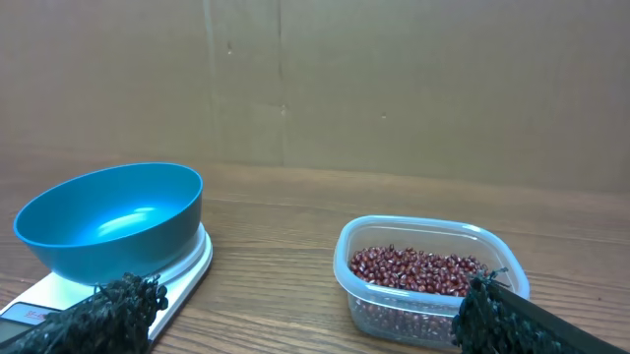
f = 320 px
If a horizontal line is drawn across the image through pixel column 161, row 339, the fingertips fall above it.
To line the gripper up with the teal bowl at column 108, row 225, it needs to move 9.6 in left.
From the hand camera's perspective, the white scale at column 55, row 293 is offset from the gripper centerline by 6.5 in down.
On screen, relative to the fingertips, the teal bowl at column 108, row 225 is higher.
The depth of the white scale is 12.3 in.
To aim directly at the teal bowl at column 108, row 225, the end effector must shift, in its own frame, down.
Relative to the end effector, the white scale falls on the left.
